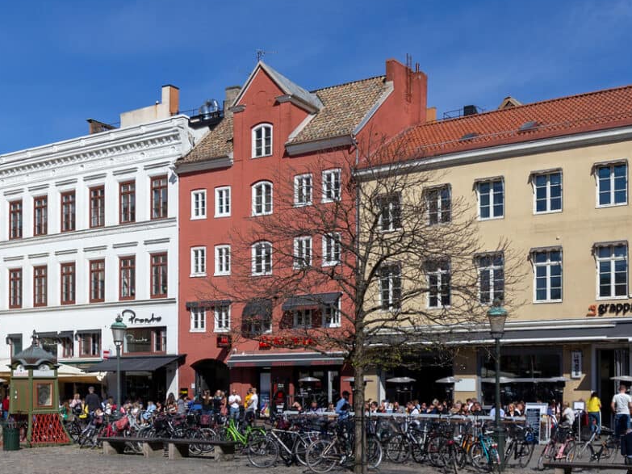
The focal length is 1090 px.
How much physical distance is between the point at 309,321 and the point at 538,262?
7.68 metres

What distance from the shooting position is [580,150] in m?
32.7

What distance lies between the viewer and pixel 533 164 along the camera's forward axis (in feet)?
111

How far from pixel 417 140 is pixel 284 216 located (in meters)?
5.40

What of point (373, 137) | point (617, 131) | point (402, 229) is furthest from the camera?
point (373, 137)

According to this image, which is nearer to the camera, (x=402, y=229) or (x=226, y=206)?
(x=402, y=229)

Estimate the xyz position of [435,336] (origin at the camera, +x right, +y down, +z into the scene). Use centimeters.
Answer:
(255, 209, 2316)

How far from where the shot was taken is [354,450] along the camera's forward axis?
65.4ft

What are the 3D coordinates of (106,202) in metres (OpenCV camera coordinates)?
(-8.63, -1.49, 46.14)

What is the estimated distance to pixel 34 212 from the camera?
161 ft

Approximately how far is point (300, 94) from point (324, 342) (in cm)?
1434

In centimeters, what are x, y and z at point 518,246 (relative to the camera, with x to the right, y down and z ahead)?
(638, 30, 3396)

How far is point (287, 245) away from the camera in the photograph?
107ft

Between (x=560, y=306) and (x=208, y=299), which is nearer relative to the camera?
(x=560, y=306)

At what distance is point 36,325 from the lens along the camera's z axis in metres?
48.0

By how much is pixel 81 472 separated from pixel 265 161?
21968 millimetres

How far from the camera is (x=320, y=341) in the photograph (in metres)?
32.5

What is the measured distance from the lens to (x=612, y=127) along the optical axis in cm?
3180

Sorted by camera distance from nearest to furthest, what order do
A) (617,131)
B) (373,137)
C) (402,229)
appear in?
(402,229) → (617,131) → (373,137)

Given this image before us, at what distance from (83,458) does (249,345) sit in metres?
16.0

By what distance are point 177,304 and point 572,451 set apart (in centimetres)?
2309

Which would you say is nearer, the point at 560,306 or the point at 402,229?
the point at 402,229

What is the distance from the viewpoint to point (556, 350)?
33211 mm
